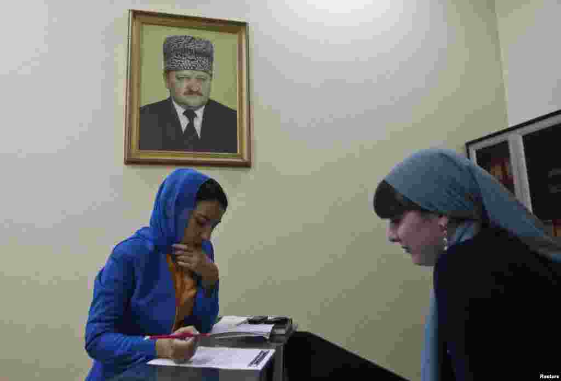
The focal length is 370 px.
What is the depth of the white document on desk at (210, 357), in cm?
78.7
